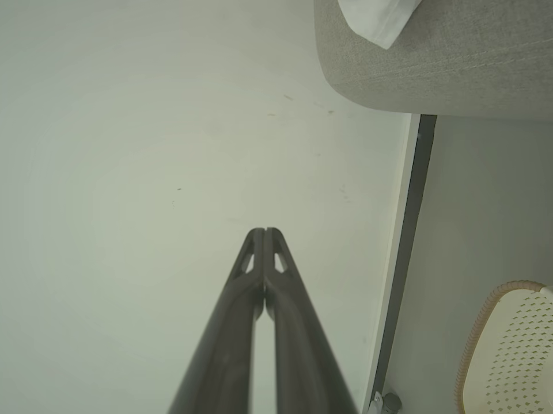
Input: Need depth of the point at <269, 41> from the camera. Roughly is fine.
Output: 54 centimeters
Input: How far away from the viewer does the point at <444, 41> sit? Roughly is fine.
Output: 19 centimeters
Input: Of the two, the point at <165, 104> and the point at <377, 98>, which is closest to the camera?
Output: the point at <377, 98>
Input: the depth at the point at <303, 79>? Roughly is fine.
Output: 57 centimeters
